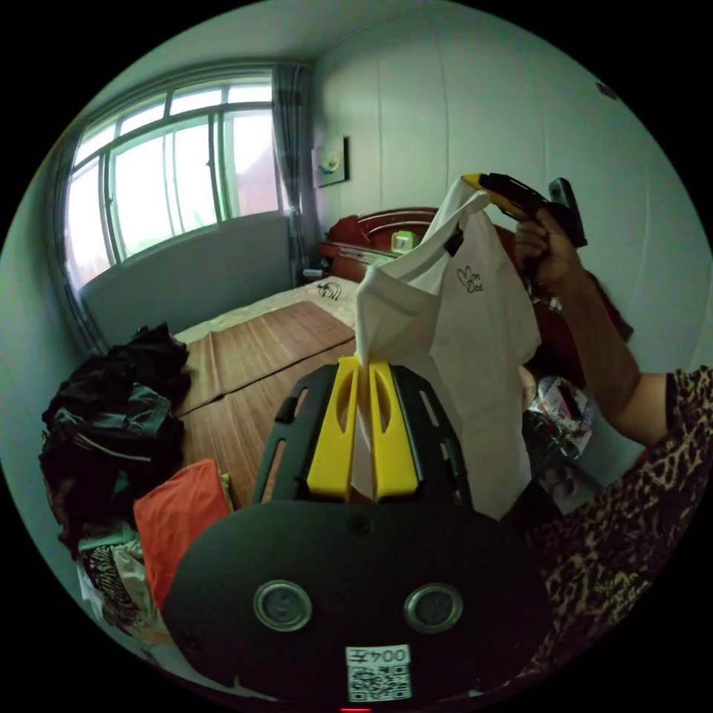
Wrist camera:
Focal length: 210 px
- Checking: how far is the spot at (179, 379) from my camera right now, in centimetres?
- 100.5cm.
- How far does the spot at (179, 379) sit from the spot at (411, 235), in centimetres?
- 197.2cm.
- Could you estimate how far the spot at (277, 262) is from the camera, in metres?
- 2.626m.
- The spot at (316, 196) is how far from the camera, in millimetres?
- 2348mm.
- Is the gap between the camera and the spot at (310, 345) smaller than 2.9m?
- Yep.
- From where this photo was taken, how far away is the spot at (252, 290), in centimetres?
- 257.1cm.
